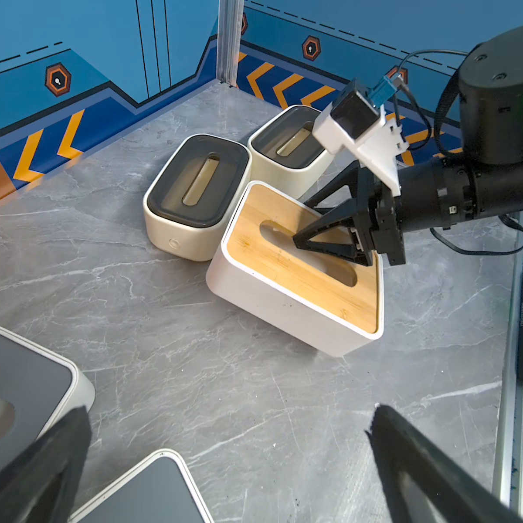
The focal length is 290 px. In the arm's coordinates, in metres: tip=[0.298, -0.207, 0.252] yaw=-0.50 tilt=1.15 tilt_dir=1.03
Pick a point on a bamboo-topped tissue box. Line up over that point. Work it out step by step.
Bamboo-topped tissue box: at (316, 295)
Where the gripper would land: (211, 478)
Gap right in the picture ≈ 0.092 m
Gap up in the picture ≈ 0.130 m
Picture right, in the arm's axes = (cos(yaw), sin(yaw)) = (cos(-0.50), sin(-0.50)) = (0.878, -0.479)
Picture up, in the arm's axes = (-sin(yaw), cos(yaw)) = (0.479, 0.878)
Move = gap right × picture right + gap up × picture up = 0.092 × (0.878, -0.479) + 0.130 × (0.479, 0.878) = (0.143, 0.070) m
Target = tip + move = (0.298, -0.207) + (0.143, 0.070) = (0.441, -0.137) m
Length of the move = √(0.143² + 0.070²) = 0.159 m
Already lined up (within 0.02 m)? 0.159 ≥ 0.02, so no
